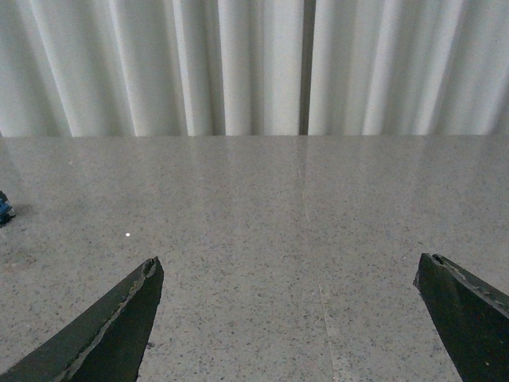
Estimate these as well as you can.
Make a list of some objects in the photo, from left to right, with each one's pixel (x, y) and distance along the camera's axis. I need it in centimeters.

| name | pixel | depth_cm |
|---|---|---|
| dark blue object | [6, 212] | 39.3 |
| white curtain | [68, 68] | 61.9 |

